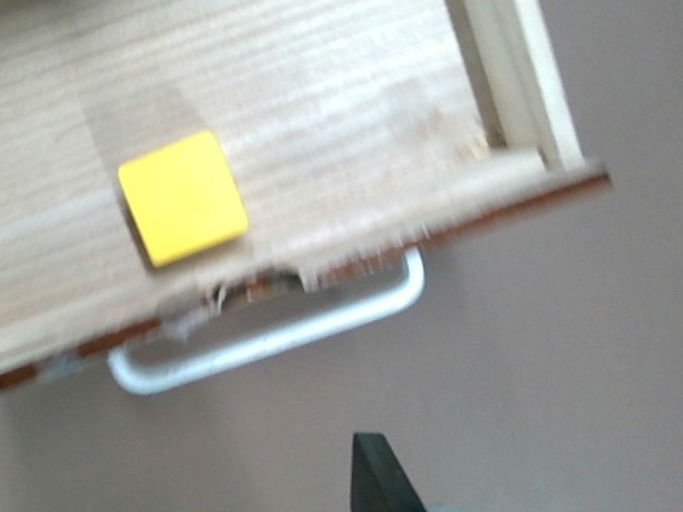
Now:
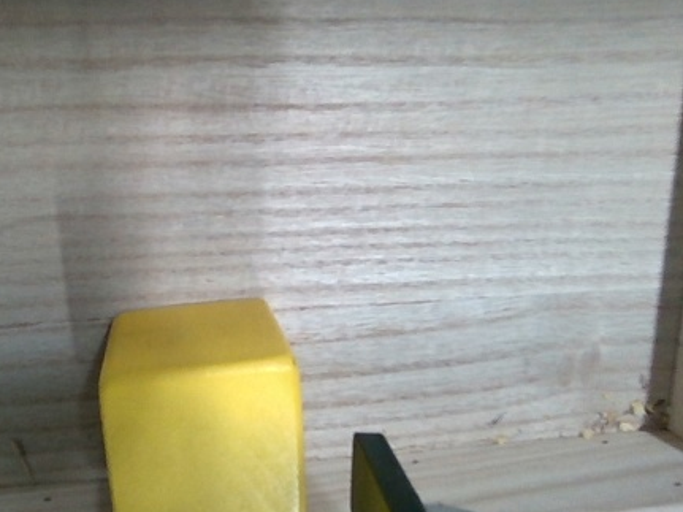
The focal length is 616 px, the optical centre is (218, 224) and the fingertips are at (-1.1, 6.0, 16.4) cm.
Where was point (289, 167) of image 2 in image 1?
[202, 54]
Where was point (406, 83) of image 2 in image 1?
out of view
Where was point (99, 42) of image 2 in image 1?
[80, 20]
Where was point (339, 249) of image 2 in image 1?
[247, 92]
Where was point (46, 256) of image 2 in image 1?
[86, 145]
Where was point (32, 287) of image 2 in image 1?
[84, 165]
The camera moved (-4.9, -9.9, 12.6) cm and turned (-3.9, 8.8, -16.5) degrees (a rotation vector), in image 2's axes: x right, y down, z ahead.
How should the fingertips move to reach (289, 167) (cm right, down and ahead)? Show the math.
In image 1: (202, 54)
Lens distortion: small
Corrected for the turn = (202, 54) rotated by (3.9, -8.8, 16.5) degrees = (163, -5)
Disparity in y = -5 − 167 = -172 px
Pixels from centre = -5 − 224 = -229 px
Depth = (focal length × move down − pixels from centre × move ahead) ÷ disparity = (616 × (-9.9) − (-229) × 12.6) ÷ (-172) = (-6098.4 − (-2885.4)) ÷ (-172) = -3213 ÷ (-172) = 18.7 cm
Right of the camera = (x − centre x) × depth ÷ focal length = (289 − 218) × 18.7 ÷ 616 = 2.2 cm
Down from the camera = (y − centre y) × depth ÷ focal length = (167 − 224) × 18.7 ÷ 616 = -1.7 cm
From the fingertips = (right, down, depth) − fingertips = (2.2, -1.7, 18.7) − (-1.1, 6.0, 16.4) = (3.3, -7.7, 2.3) cm
Would the fingertips close on that exact spot? no
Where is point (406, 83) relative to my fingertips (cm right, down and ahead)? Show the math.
In image 1: out of view, so can't triangulate
Estimated depth ≈ 18.4 cm
Right of the camera = (x − centre x) × depth ÷ focal length = (406 − 218) × 18.4 ÷ 616 = 5.6 cm
Down from the camera = (y − centre y) × depth ÷ focal length = (83 − 224) × 18.4 ÷ 616 = -4.2 cm
From the fingertips = (right, down, depth) − fingertips = (5.6, -4.2, 18.4) − (-1.1, 6.0, 16.4) = (6.7, -10.2, 2.0) cm
Would the fingertips close on that exact spot? no
